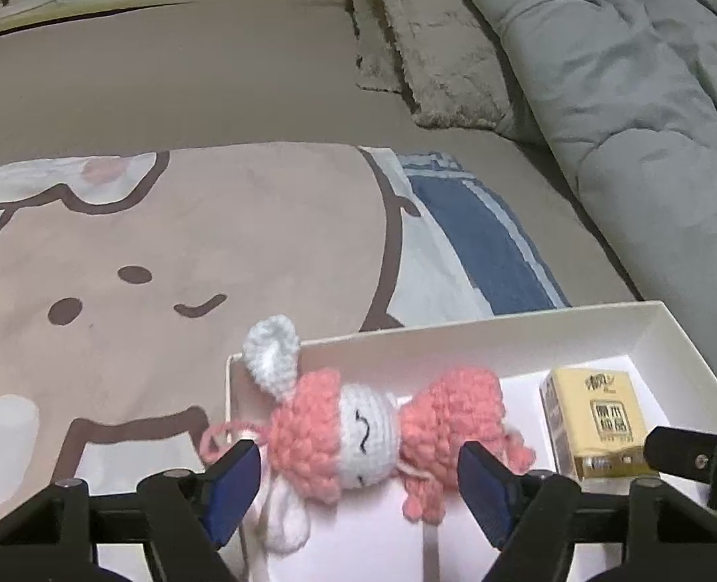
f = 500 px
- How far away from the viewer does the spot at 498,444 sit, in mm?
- 188 millimeters
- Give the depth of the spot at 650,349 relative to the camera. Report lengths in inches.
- 11.1 inches
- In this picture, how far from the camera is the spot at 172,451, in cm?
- 21.3 centimeters
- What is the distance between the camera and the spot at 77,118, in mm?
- 426 millimeters
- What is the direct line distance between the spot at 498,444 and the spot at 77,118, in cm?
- 48.1 centimeters
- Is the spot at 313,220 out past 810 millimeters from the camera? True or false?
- false
